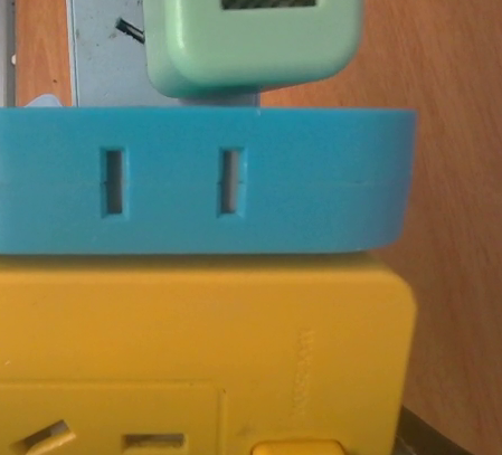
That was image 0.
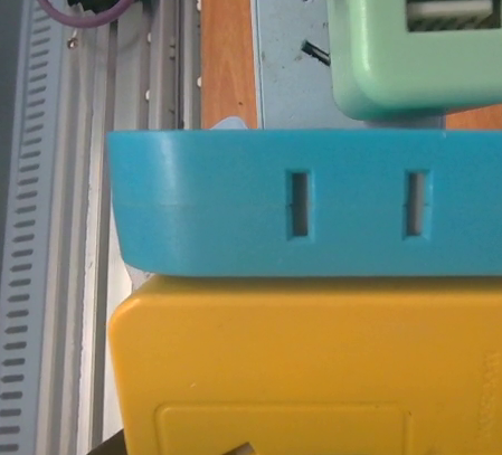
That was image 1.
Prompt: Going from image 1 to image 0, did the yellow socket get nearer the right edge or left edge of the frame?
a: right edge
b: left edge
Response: b

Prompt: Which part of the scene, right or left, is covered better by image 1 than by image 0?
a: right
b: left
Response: b

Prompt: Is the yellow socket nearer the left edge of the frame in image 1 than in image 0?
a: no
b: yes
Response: a

